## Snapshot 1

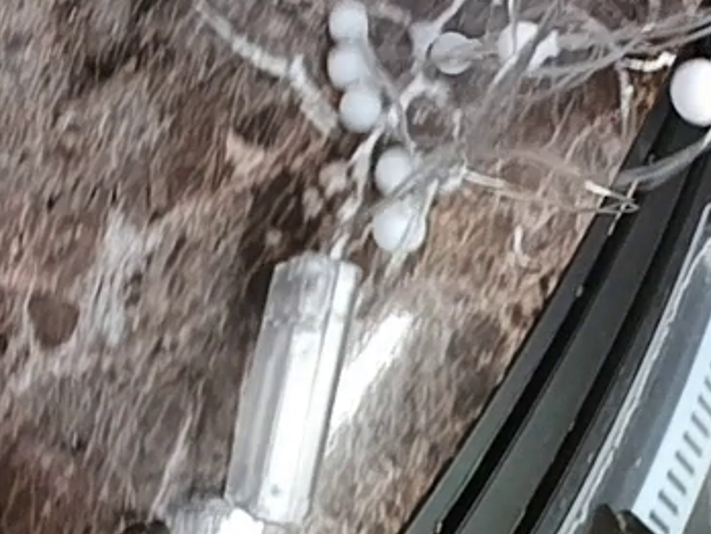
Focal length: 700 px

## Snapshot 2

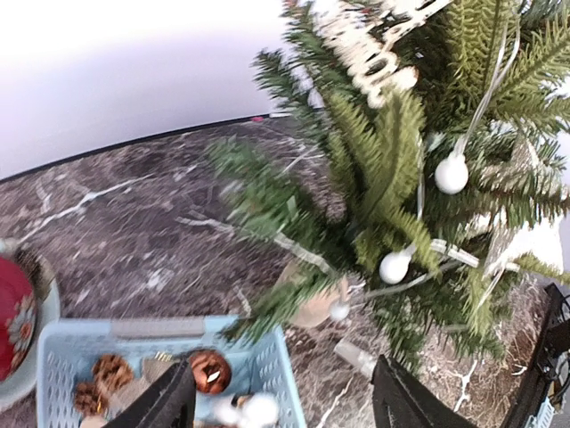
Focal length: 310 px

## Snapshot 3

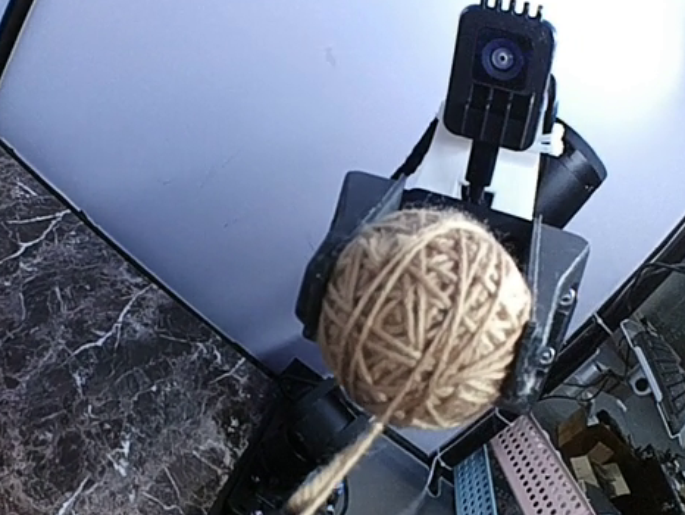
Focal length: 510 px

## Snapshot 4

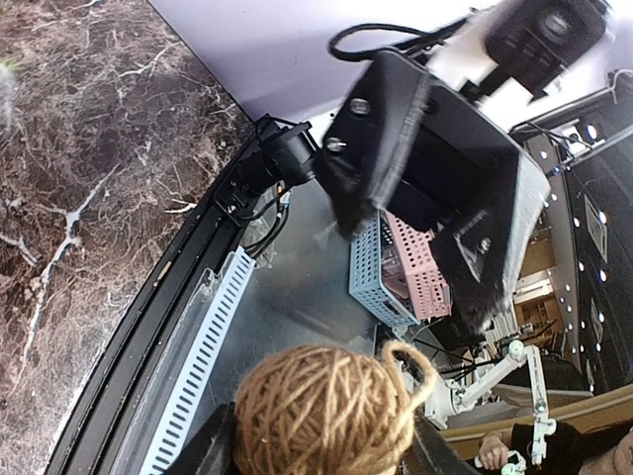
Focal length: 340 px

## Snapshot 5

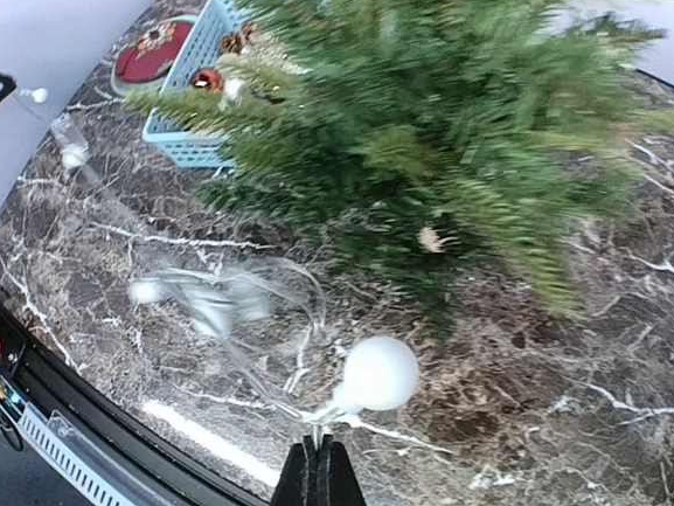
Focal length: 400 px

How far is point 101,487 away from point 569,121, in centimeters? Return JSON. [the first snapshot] {"result_cm": 25.2}
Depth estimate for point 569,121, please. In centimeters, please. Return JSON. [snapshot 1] {"result_cm": 31.4}
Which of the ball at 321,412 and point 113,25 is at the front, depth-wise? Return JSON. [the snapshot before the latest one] {"result": "ball at 321,412"}
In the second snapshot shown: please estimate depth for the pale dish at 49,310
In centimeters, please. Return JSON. {"result_cm": 24.7}
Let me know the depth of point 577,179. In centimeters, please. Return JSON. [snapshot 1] {"result_cm": 30.7}
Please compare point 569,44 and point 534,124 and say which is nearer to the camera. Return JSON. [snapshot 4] {"result": "point 569,44"}
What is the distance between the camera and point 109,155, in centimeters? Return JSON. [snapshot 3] {"result_cm": 71.4}
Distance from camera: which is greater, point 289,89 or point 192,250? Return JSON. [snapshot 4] {"result": "point 289,89"}
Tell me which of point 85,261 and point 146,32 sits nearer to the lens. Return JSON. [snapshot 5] {"result": "point 85,261"}
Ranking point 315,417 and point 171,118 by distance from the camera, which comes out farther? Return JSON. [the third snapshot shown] {"result": "point 171,118"}
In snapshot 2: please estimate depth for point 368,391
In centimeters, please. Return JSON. {"result_cm": 31.1}
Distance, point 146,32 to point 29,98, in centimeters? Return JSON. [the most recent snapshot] {"result_cm": 26.2}
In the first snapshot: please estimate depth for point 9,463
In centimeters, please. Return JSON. {"result_cm": 17.7}
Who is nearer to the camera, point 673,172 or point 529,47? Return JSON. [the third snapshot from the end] {"result": "point 529,47"}
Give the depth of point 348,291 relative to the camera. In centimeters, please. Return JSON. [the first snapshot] {"result_cm": 21.9}
